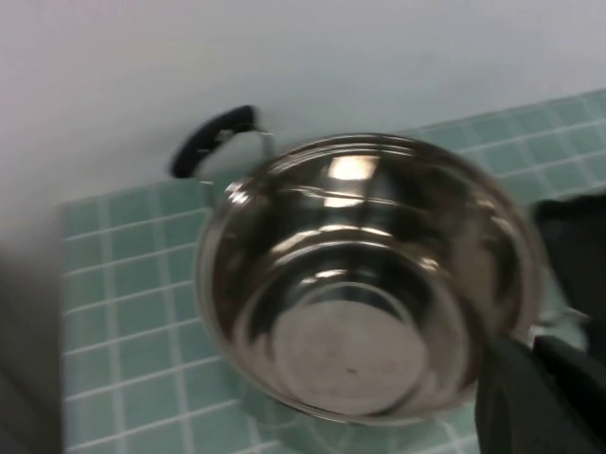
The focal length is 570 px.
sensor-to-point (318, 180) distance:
19 inches.
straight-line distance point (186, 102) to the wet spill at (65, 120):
Not in this picture.
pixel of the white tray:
White tray not found.
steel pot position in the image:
(361, 284)
